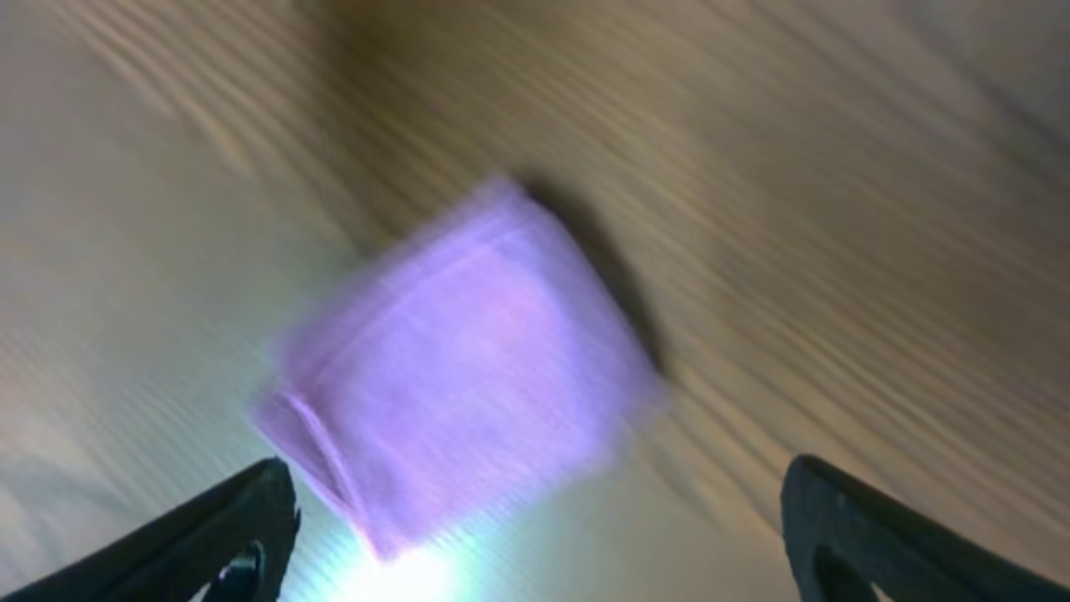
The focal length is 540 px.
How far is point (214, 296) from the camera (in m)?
0.287
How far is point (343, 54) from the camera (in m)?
0.278
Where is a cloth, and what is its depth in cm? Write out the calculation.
Pixel: (468, 377)
Edge pixels: (310, 484), (600, 280)
Size in the image = √((600 - 310)² + (484 - 280)²) = 355 px
Physical size ≈ 14.9 cm
Distance = focal length × physical size / size in the image = 540 × 14.9 / 355 = 22.7 cm
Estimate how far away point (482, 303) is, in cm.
21.7
